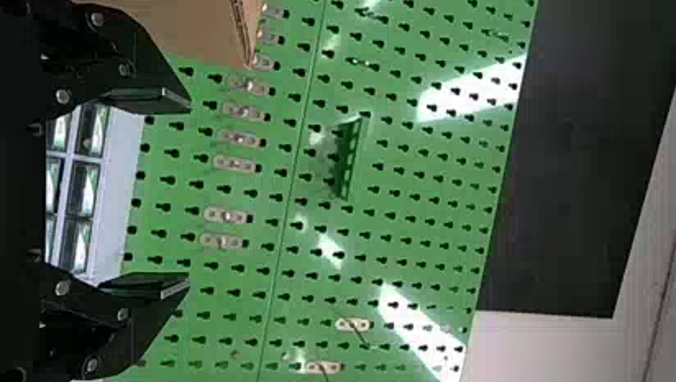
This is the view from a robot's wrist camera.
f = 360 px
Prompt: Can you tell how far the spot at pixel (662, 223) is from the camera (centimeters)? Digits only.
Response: 121.9

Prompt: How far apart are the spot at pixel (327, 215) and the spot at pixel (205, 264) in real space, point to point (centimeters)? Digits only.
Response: 26.6

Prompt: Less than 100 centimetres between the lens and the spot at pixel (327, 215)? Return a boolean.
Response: true

